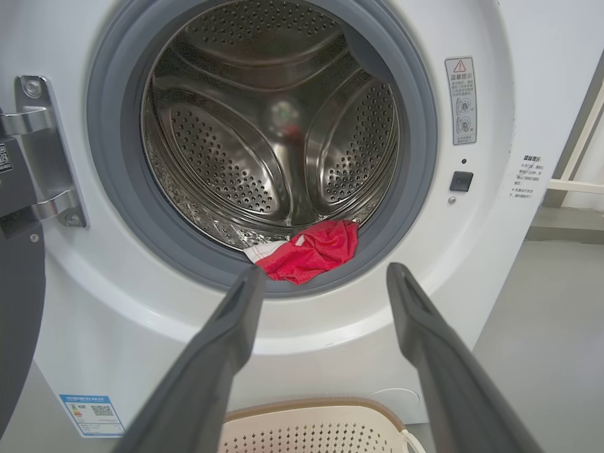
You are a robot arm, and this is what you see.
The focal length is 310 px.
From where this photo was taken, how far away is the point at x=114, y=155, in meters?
Approximately 0.305 m.
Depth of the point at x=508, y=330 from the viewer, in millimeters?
Approximately 771 mm.
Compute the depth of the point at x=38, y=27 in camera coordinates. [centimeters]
Approximately 25.3 cm.
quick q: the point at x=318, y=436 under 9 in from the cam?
No.
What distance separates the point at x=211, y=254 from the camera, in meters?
Approximately 0.385 m.
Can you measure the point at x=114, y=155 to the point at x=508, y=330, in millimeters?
Approximately 942 mm.
